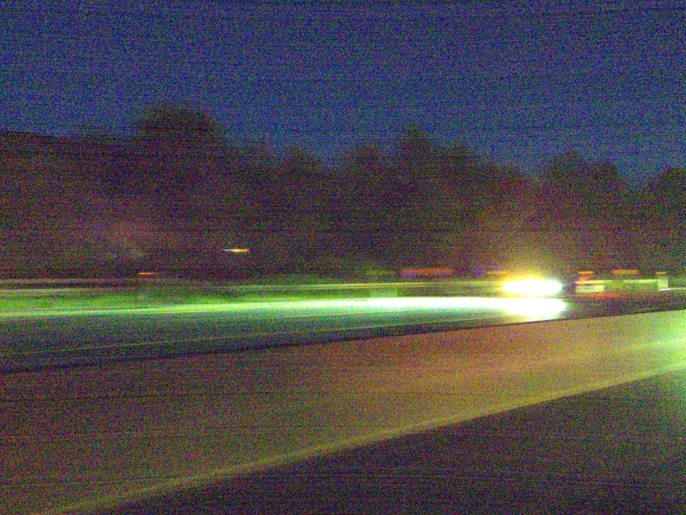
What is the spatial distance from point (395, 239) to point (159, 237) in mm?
17189

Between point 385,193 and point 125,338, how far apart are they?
31.2 metres

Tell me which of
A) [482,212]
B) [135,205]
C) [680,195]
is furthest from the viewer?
[680,195]

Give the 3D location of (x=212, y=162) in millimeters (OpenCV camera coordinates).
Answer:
(-8736, -6099, 28227)

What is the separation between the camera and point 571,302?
18.3m

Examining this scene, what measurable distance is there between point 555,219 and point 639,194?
23.2 meters

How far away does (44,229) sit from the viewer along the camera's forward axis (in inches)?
826

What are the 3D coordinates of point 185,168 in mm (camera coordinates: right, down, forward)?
(-9848, -5359, 26451)

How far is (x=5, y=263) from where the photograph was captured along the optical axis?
20143 mm

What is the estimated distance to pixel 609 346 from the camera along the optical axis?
566cm

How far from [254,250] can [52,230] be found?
1065 cm

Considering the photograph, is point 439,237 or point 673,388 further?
point 439,237

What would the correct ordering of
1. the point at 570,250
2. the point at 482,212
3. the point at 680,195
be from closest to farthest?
1. the point at 482,212
2. the point at 570,250
3. the point at 680,195

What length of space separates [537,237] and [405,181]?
14.4 m

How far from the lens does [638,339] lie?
6120 millimetres

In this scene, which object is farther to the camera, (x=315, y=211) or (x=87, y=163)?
(x=315, y=211)

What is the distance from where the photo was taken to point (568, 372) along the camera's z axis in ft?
16.6

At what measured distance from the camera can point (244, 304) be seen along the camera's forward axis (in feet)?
58.5

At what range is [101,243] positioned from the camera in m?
22.9

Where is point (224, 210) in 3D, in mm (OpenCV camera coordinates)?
(-7567, -2876, 26834)

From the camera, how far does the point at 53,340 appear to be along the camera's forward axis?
848 cm

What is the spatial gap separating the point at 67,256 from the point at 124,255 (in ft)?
8.75

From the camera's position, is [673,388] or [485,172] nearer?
[673,388]
